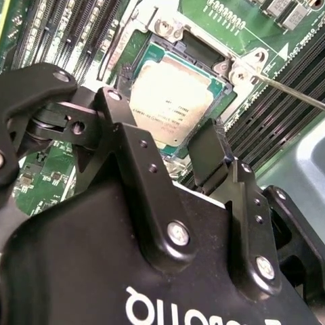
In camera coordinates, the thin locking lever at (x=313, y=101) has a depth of 11cm.
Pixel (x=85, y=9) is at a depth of 12cm.
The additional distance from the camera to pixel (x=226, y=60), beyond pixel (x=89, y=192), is 6cm.
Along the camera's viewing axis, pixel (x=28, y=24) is 11cm out.
